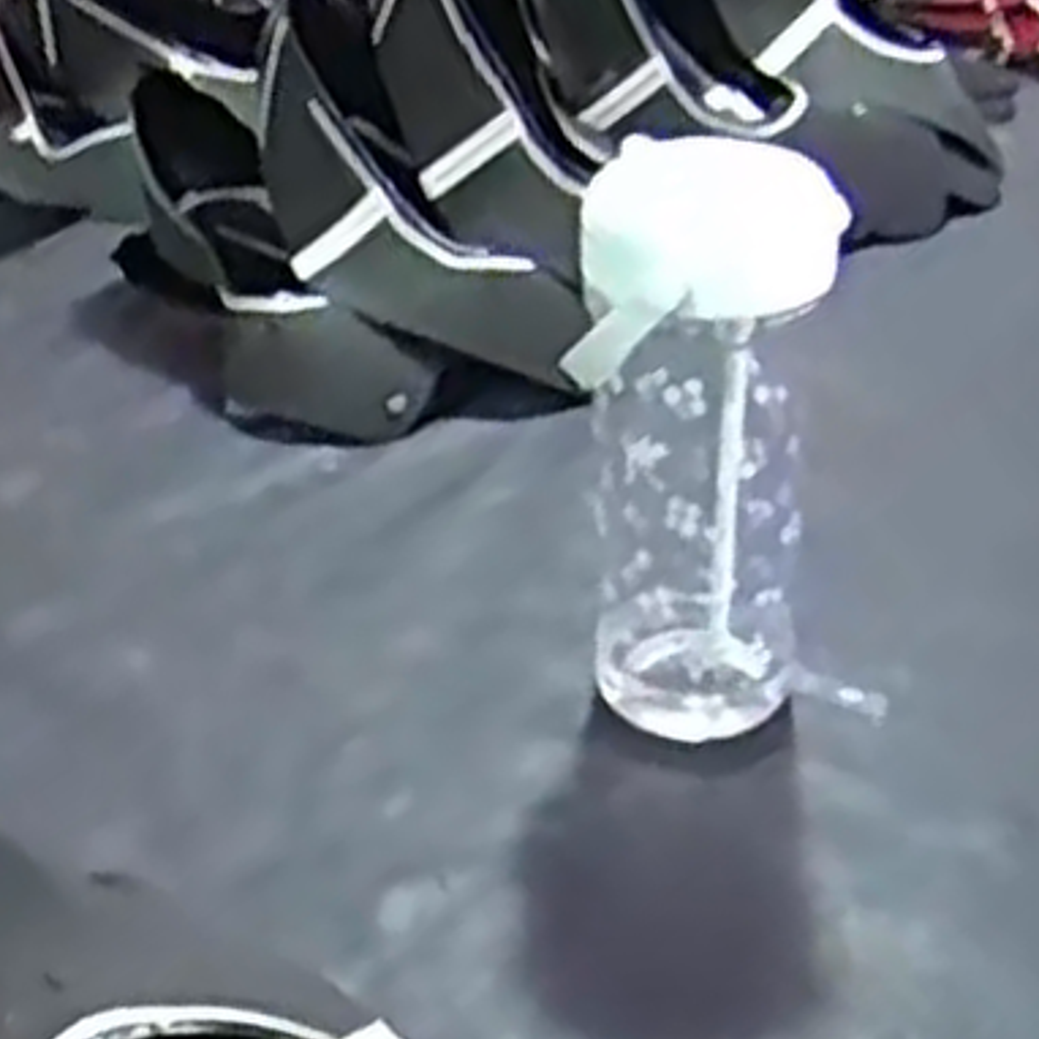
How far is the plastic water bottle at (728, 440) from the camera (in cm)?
72.3
